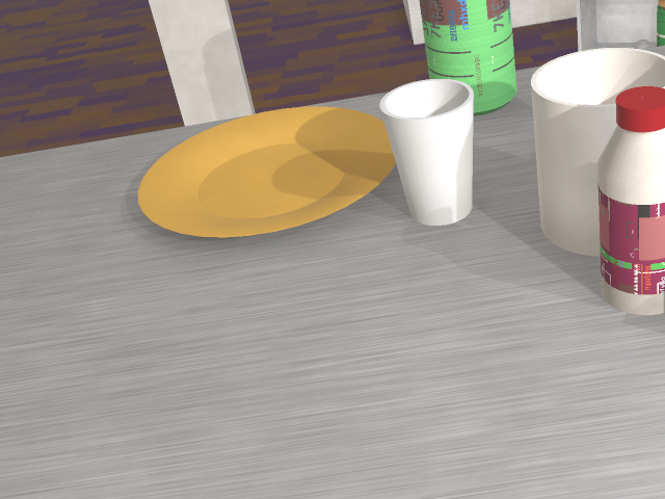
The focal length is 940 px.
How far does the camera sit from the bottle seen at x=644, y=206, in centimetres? 51.1
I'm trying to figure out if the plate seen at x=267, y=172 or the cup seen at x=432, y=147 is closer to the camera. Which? cup
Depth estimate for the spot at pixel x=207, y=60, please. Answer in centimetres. 188.6
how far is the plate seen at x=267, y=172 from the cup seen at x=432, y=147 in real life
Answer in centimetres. 19.5
